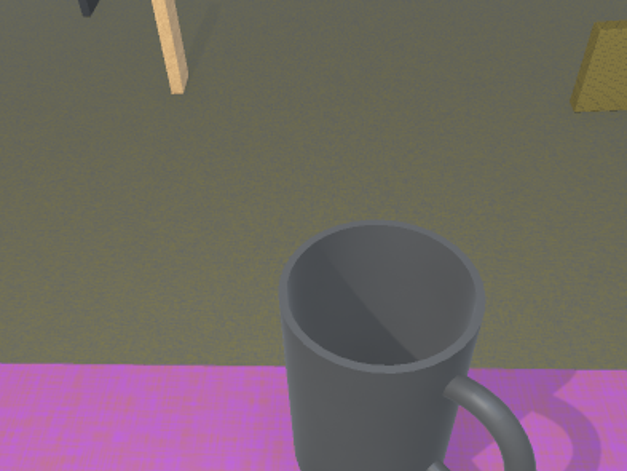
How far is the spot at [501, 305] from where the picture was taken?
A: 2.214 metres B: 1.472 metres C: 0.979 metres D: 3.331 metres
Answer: B
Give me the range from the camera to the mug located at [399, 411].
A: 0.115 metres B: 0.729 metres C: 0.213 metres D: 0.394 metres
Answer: C
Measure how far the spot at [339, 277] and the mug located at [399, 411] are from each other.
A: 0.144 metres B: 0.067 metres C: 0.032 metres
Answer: B
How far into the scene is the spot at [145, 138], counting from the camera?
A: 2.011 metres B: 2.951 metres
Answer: A
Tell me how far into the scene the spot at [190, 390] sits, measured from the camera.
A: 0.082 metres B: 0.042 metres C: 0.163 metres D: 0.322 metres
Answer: D
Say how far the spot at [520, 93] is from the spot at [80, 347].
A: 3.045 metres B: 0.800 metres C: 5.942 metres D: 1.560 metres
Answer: D
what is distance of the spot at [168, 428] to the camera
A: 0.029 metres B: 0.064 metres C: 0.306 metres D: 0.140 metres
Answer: C
